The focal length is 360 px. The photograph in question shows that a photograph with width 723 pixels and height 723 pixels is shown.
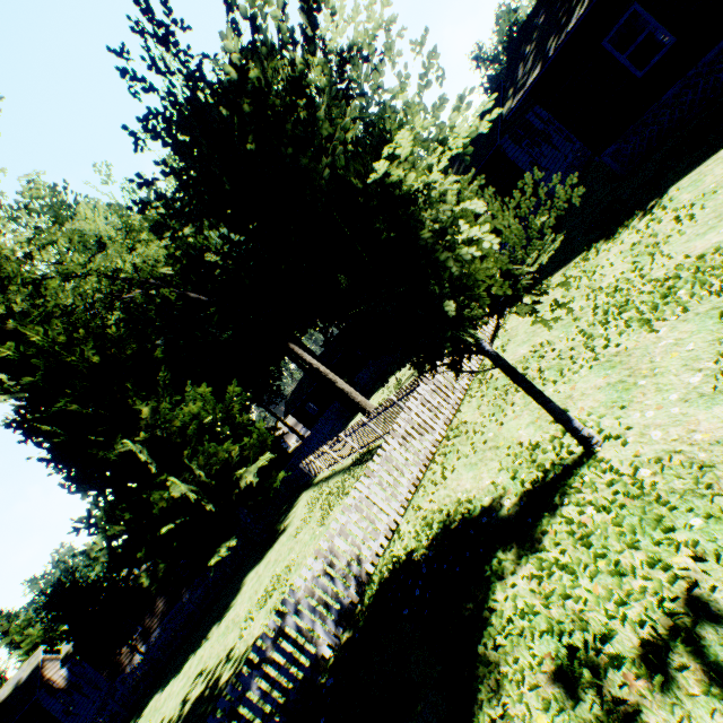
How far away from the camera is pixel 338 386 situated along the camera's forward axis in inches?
855

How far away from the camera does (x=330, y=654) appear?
644 cm

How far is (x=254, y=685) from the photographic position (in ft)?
19.1

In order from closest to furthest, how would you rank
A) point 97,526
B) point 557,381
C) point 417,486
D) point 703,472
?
point 703,472
point 557,381
point 417,486
point 97,526

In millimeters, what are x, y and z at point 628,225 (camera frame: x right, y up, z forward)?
(6709, 3418, 9078)

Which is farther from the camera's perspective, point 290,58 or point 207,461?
point 207,461

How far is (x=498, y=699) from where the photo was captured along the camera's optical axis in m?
3.43

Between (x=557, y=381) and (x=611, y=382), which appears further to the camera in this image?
(x=557, y=381)

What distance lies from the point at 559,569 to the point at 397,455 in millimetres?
4855

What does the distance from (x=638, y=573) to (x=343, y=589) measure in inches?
206

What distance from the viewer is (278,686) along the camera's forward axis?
5941 millimetres

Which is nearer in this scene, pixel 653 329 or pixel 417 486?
pixel 653 329

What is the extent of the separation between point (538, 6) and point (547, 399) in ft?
58.6

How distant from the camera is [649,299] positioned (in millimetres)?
5969

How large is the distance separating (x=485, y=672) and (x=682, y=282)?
6016mm

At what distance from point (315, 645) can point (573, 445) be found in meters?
5.54

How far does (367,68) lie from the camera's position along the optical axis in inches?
106

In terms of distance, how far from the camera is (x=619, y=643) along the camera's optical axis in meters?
3.08

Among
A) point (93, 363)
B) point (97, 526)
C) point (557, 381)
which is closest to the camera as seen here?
point (557, 381)

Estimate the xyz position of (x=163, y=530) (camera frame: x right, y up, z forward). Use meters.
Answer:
(-8.42, -7.17, 15.35)

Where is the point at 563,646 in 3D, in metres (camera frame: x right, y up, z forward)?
(1.81, -2.56, 3.25)

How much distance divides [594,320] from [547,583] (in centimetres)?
508

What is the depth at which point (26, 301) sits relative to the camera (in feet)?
59.5
